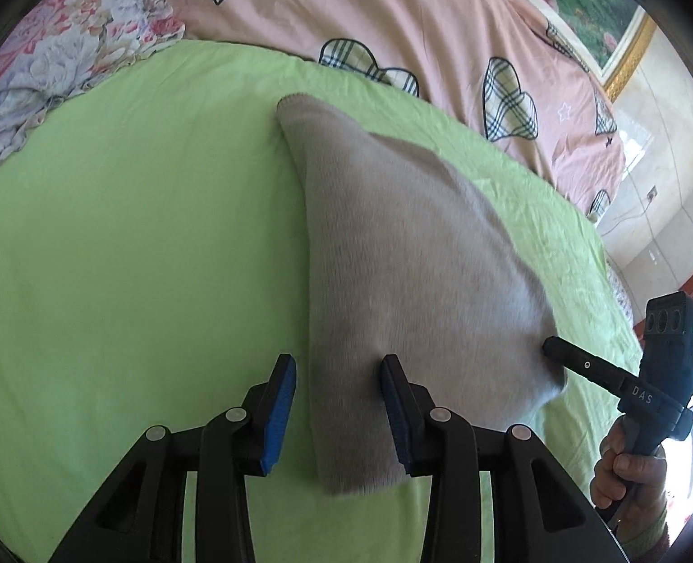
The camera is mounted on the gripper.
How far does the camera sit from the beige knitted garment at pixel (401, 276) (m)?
Around 0.143 meters

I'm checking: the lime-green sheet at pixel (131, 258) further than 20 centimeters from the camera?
No

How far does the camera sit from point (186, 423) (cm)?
Around 10.2 centimeters

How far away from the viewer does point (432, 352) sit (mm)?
Around 138 millimeters

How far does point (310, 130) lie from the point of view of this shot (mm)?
Around 195 millimeters

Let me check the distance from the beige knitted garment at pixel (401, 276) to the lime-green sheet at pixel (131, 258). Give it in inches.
Around 6.2 inches

